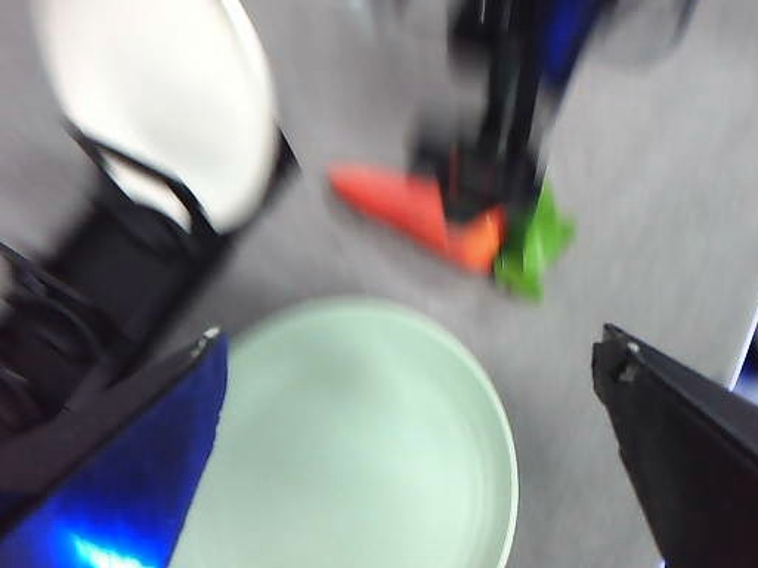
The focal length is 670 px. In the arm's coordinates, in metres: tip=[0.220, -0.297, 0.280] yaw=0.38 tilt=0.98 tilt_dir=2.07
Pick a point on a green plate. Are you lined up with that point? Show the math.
Green plate: pixel (359, 437)
Spot straight below the gripper: (506, 550)
Error right in the picture ≈ -0.080 m
Error up in the picture ≈ 0.063 m
Picture right, in the arm's axes = (cos(yaw), sin(yaw)) = (cos(0.38), sin(0.38)) = (0.929, 0.371)
Picture up, in the arm's axes = (-sin(yaw), cos(yaw)) = (-0.371, 0.929)
Move = error right × picture right + error up × picture up = -0.080 × (0.929, 0.371) + 0.063 × (-0.371, 0.929) = (-0.098, 0.029) m
Goal = tip + move = (0.220, -0.297) + (-0.098, 0.029) = (0.122, -0.268) m
Length of the move = √((-0.098)² + 0.029²) = 0.102 m
Lined up (within 0.02 m)? 0.102 ≥ 0.02, so no
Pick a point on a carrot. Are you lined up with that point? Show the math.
Carrot: pixel (410, 203)
Spot straight below the gripper: (506, 550)
Error right in the picture ≈ -0.044 m
Error up in the picture ≈ 0.203 m
Picture right, in the arm's axes = (cos(yaw), sin(yaw)) = (cos(0.38), sin(0.38)) = (0.929, 0.371)
Picture up, in the arm's axes = (-sin(yaw), cos(yaw)) = (-0.371, 0.929)
Move = error right × picture right + error up × picture up = -0.044 × (0.929, 0.371) + 0.203 × (-0.371, 0.929) = (-0.116, 0.172) m
Goal = tip + move = (0.220, -0.297) + (-0.116, 0.172) = (0.104, -0.125) m
Length of the move = √((-0.116)² + 0.172²) = 0.207 m
Lined up (within 0.02 m)? 0.207 ≥ 0.02, so no
